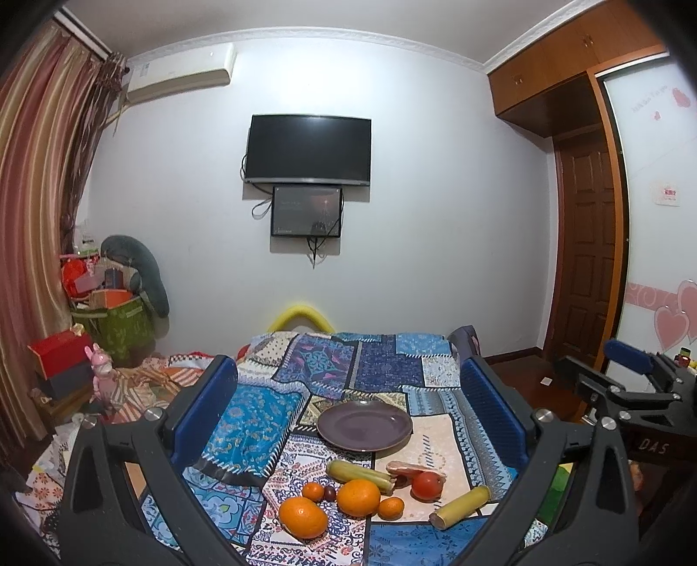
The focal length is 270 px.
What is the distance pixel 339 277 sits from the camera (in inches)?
63.29

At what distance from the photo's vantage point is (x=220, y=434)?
0.391 meters

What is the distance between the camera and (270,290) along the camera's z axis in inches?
61.03

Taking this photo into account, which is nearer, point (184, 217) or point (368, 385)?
point (368, 385)

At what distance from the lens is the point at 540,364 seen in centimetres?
182.5

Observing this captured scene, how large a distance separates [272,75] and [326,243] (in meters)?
1.223

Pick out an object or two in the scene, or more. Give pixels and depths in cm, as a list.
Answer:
- empty plate (365, 426): 49.9 cm
- oranges (358, 497): 27.7 cm

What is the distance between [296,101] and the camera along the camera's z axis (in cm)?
139.3

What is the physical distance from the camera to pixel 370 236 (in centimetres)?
159.9

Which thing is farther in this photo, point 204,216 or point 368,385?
point 204,216

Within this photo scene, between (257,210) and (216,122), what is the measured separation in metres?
0.682

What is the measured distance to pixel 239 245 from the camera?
1481 millimetres

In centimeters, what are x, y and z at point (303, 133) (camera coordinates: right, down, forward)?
(-26.8, -85.9, 137.6)

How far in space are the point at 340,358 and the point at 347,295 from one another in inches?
33.52

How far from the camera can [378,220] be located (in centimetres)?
159.3

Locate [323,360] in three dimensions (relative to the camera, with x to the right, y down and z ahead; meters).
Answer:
(-0.077, 0.235, 0.762)

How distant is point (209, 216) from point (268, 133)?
60.5 cm
